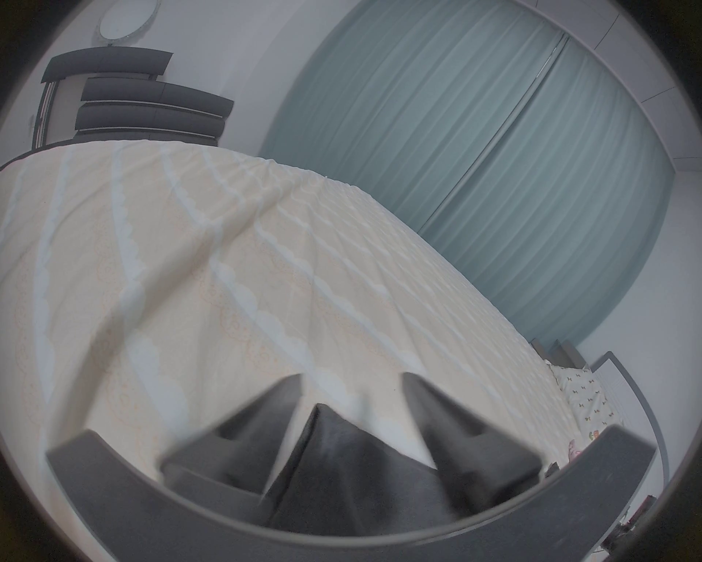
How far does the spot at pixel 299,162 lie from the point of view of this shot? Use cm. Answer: 145.9 cm
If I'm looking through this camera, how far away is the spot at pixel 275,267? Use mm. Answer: 170 mm
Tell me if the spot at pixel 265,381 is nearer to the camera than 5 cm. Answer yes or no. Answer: no
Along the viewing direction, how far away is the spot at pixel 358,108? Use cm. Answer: 112.1 cm
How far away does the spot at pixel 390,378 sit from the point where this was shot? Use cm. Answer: 14.6 cm
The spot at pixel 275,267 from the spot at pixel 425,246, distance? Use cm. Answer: 77.0 cm
